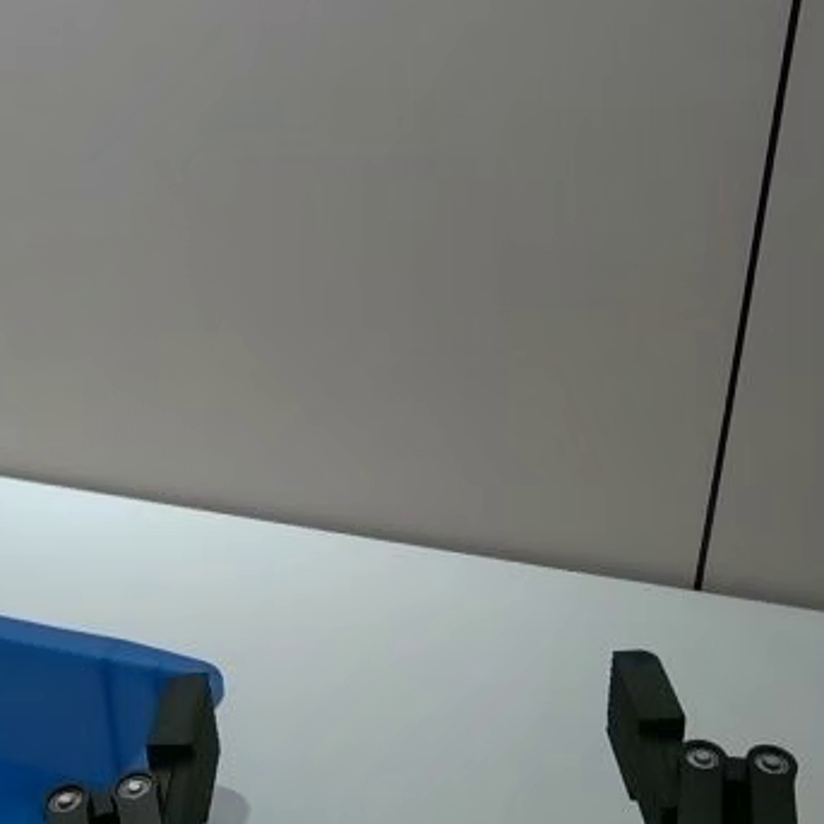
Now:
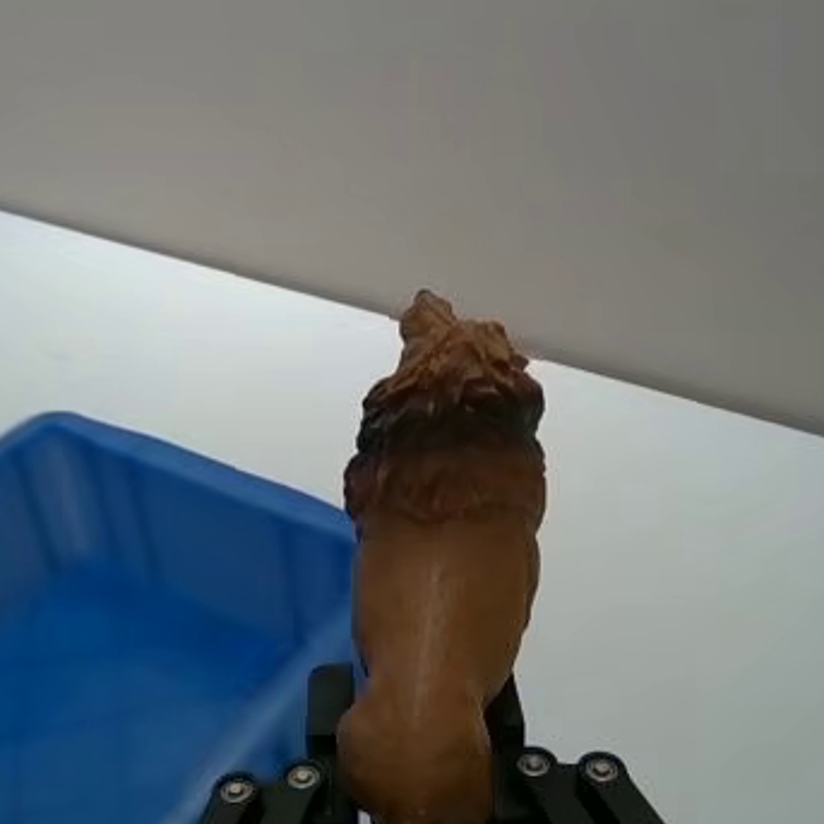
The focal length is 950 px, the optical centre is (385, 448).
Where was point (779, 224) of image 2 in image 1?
[484, 401]
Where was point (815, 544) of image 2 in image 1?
[544, 649]
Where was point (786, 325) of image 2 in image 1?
[502, 480]
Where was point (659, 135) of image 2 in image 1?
[385, 339]
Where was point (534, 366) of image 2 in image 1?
[305, 535]
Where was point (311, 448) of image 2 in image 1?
[111, 621]
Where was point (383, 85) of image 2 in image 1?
[156, 308]
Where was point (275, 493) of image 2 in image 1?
[90, 644]
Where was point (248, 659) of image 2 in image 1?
hidden
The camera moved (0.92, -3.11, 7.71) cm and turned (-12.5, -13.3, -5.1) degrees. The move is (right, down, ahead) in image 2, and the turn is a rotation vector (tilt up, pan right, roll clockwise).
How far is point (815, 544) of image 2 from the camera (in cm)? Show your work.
Same point in image 1: (544, 649)
Lens distortion: small
Without the rotation = (544, 649) rotated by (12.5, 13.3, 5.1) degrees = (767, 468)
Parallax in y = 468 - 544 = -76 px
Pixels from centre = 468 - 448 = 20 px
Depth = (focal length * move down - pixels from centre * move ahead) / parallax = (950 * (-3.11) - 20 * 7.71) / (-76) = (-2954.5 - 154.2) / (-76) = -3108.7 / (-76) = 40.9 cm
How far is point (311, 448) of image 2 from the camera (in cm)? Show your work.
Same point in image 1: (111, 621)
Lens distortion: small
Without the rotation = (111, 621) rotated by (12.5, 13.3, 5.1) degrees = (337, 395)
Parallax in y = 395 - 448 = -53 px
Pixels from centre = 395 - 448 = -53 px
Depth = (focal length * move down - pixels from centre * move ahead) / parallax = (950 * (-3.11) - (-53) * 7.71) / (-53) = (-2954.5 - (-408.63)) / (-53) = -2545.87 / (-53) = 48.0 cm
